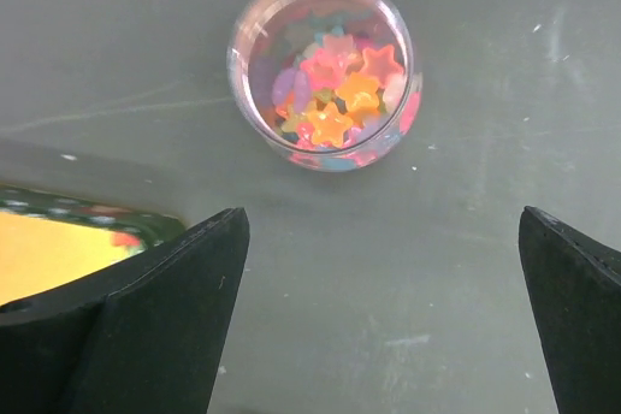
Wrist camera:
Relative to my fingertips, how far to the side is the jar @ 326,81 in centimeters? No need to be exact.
3 to the left
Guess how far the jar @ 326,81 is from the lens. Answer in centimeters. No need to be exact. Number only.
23
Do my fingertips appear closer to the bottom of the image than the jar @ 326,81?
yes
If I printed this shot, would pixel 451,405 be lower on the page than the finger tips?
yes
